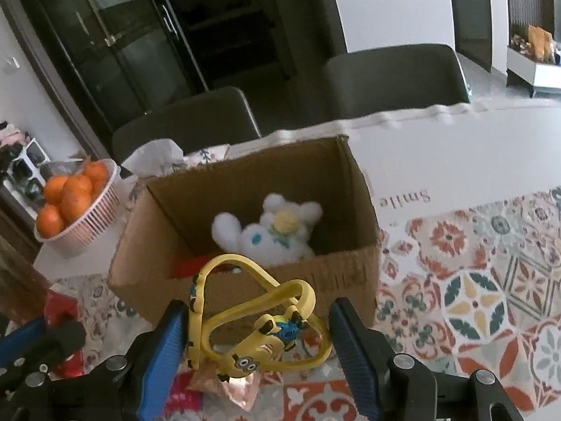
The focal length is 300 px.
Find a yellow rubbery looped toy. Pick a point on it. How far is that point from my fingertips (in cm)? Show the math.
Where the fingertips would meet: pixel (260, 309), depth ≈ 12.9 cm
Yellow rubbery looped toy: pixel (273, 335), depth ≈ 10.3 cm
Forward = object depth - fingertip depth = 10.3 - 12.9 = -2.6 cm
Right of the fingertips ≈ 0.4 cm
Down from the fingertips ≈ 0.3 cm
Distance = √(forward² + right² + down²) = √((-2.6)² + 0.4² + 0.3²) = 2.6 cm
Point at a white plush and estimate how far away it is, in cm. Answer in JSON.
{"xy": [276, 240], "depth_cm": 29.2}
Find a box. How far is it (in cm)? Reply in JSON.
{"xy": [167, 229], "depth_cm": 36.5}
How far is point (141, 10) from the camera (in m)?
1.07
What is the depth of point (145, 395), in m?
0.07
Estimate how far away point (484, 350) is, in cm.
22.5
